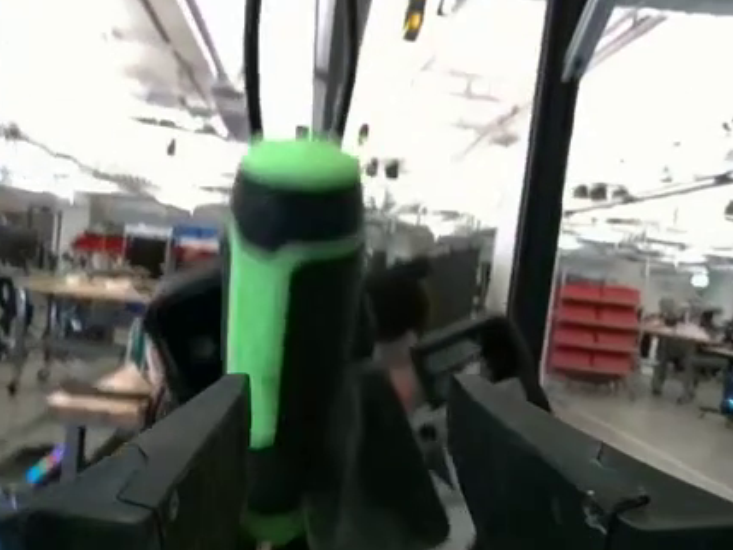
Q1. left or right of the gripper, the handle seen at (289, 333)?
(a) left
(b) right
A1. (a)

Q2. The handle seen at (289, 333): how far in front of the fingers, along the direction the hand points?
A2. 1 cm

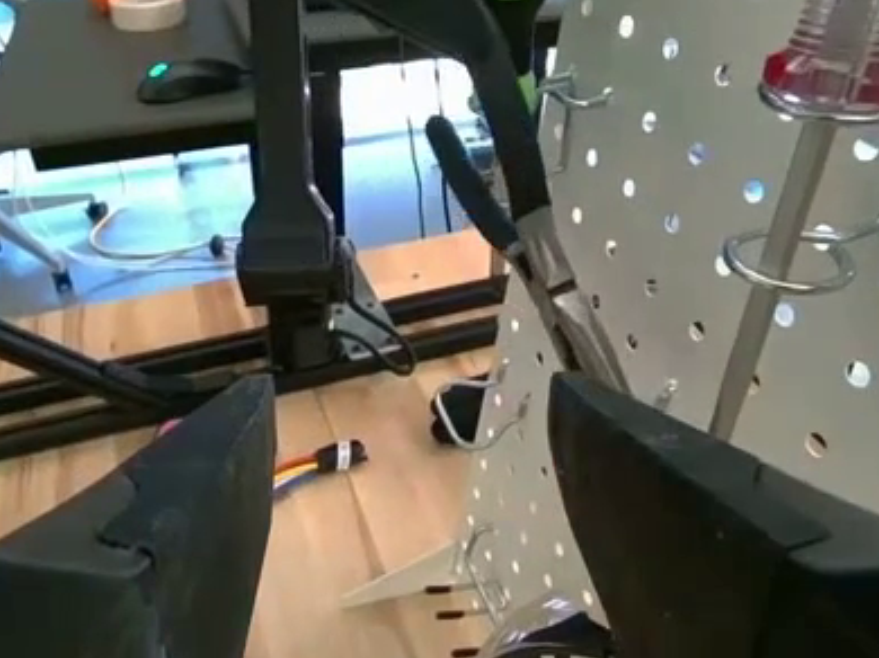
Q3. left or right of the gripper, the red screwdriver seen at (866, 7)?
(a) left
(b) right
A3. (b)

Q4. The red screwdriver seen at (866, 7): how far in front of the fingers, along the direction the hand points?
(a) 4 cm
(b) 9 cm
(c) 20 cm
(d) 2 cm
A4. (a)

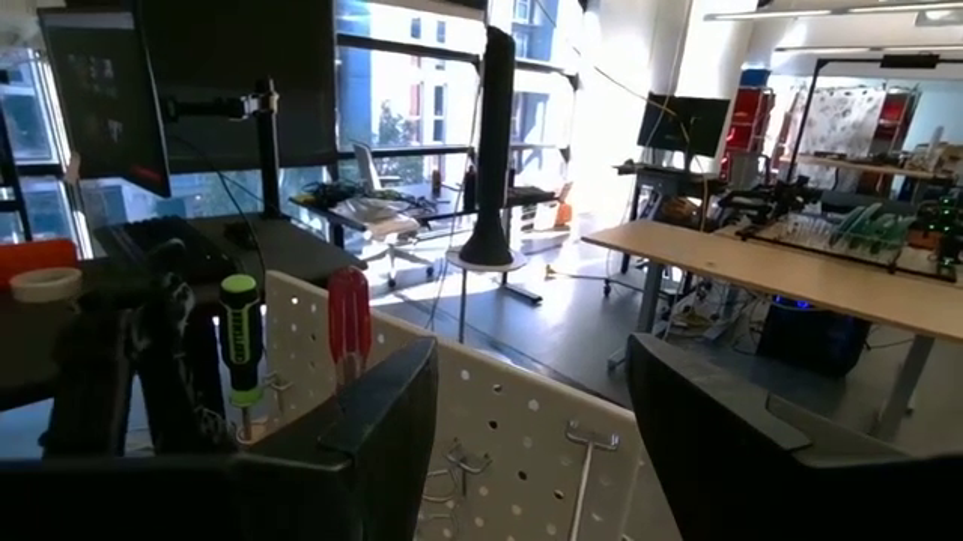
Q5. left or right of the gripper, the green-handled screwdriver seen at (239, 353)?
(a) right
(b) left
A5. (b)

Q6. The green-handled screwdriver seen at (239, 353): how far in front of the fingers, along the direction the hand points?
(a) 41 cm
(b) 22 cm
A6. (b)

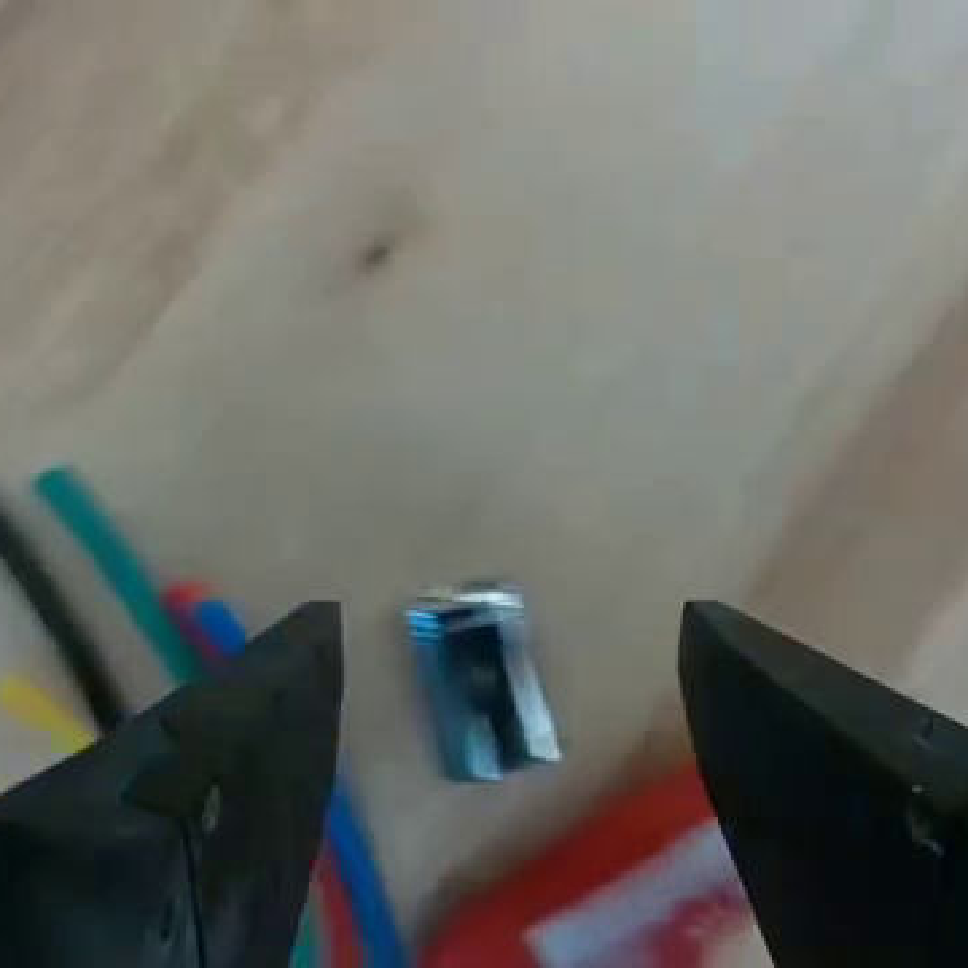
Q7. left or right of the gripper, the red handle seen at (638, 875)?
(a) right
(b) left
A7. (a)

